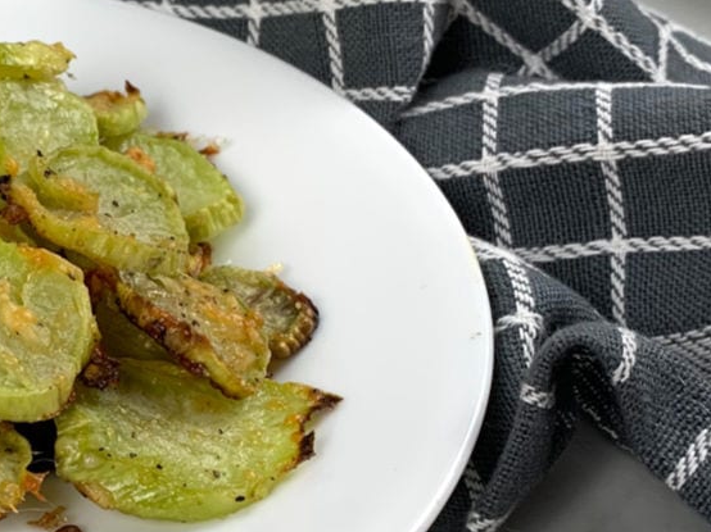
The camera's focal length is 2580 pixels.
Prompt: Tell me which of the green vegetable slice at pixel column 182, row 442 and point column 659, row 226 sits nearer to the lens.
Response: That's the green vegetable slice at pixel column 182, row 442.

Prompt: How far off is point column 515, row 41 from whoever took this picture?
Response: The camera is 62.3 centimeters from point column 515, row 41.

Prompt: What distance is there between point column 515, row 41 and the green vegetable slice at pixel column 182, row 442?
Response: approx 17.8 centimeters

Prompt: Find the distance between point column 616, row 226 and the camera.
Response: Roughly 56.1 centimeters.

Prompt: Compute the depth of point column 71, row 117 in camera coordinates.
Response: I'd estimate 55.5 centimeters.

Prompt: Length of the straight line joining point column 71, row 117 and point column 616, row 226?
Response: 12.1 centimeters or so.

